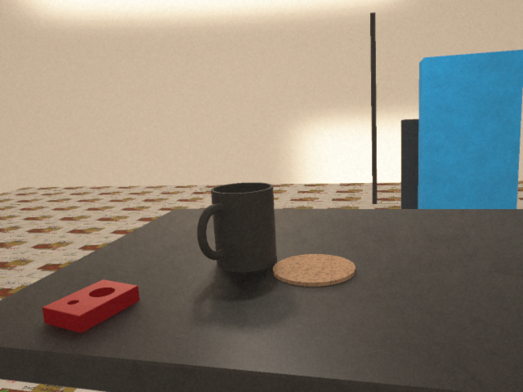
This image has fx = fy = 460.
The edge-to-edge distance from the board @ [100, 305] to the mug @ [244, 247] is 0.075 meters.
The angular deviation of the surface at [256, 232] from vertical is 0°.
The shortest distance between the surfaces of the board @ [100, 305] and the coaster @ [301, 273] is 0.141 meters.
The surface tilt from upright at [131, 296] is 0°.
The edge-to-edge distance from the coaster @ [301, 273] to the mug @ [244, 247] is 0.005 meters.
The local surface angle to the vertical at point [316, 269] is 90°.
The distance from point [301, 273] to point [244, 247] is 0.069 meters.
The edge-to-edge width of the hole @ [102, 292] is 0.024 meters.
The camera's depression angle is 11°.
